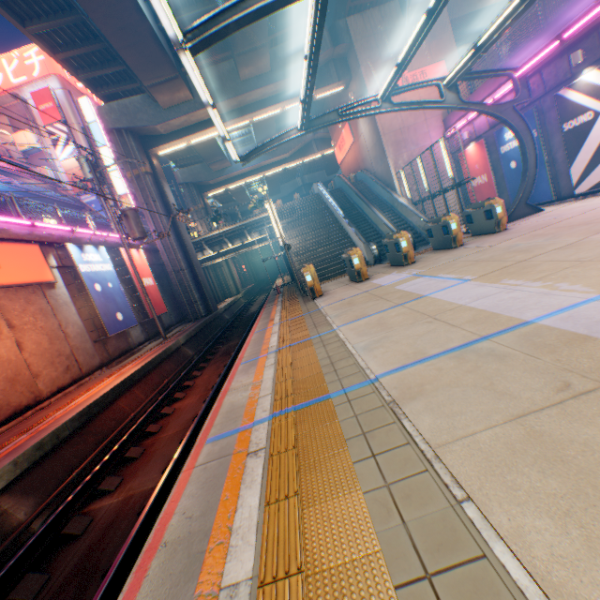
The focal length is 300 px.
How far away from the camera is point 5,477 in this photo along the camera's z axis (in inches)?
225

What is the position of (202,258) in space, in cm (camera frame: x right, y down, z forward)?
(-890, -379, 2727)

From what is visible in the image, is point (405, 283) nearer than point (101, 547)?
No

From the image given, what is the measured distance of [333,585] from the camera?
5.68 ft

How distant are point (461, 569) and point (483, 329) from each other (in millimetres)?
3267

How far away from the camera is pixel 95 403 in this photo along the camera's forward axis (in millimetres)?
8477

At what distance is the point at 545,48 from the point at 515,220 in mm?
6465

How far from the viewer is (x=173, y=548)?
95.0 inches

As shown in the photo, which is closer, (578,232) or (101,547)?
(101,547)

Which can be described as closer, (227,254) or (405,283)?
(405,283)

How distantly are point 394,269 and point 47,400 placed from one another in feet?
44.0

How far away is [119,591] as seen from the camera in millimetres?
3484

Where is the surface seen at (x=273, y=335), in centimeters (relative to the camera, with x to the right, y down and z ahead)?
(-76, 100, 854)

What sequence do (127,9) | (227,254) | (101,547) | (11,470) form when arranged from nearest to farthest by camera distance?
(101,547), (11,470), (127,9), (227,254)

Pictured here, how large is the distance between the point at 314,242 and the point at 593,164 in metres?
13.6

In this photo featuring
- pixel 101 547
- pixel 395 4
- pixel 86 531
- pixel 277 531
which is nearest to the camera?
pixel 277 531

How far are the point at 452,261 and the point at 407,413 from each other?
821cm

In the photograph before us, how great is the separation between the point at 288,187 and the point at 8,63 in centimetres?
4051

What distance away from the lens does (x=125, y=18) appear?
12898mm

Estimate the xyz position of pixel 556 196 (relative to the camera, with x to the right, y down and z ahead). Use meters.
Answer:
(12.18, -4.92, 14.25)

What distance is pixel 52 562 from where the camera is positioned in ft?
14.9

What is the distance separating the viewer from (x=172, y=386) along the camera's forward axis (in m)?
10.4

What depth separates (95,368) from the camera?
12.8m
